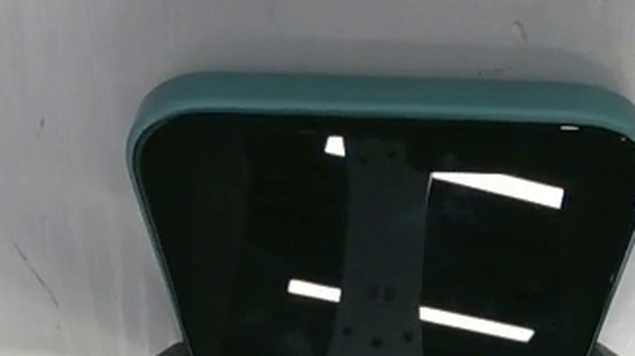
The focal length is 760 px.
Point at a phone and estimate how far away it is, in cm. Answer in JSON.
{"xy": [390, 252], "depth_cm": 11.1}
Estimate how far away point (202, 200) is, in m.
0.10
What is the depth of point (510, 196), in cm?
10.2
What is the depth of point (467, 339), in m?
0.12
